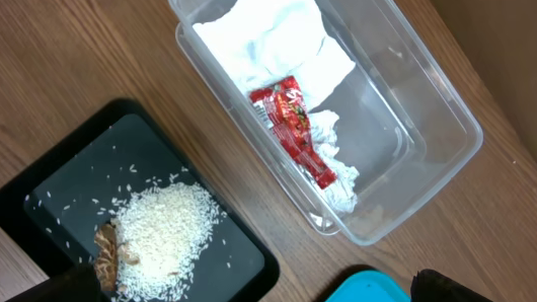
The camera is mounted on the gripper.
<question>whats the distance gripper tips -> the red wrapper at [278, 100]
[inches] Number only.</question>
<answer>12.0</answer>
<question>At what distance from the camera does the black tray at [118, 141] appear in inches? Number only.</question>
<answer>15.1</answer>
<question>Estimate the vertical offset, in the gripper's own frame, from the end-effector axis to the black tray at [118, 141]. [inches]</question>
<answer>2.7 down</answer>
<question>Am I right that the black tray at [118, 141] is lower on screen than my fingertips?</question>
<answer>No.</answer>
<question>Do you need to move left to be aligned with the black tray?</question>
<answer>Yes.</answer>
